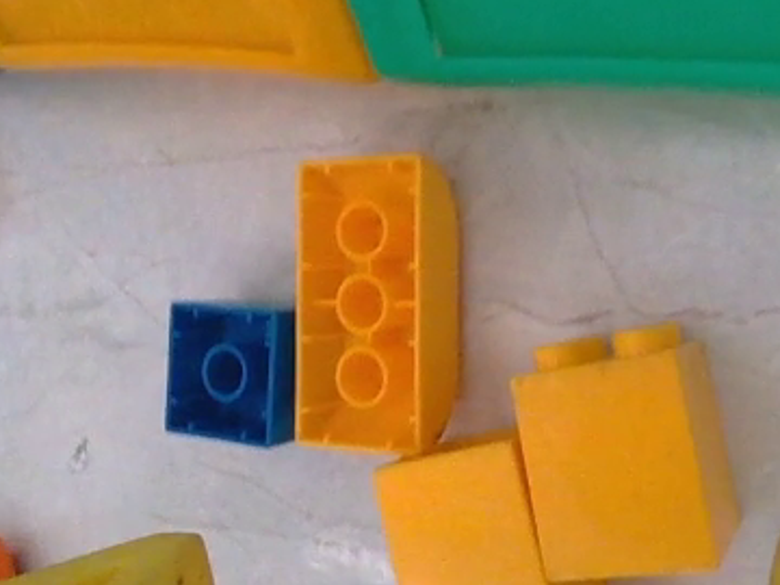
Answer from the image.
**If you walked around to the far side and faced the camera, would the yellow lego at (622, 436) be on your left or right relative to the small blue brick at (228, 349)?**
left

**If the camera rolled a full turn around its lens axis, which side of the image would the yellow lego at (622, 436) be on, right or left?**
right

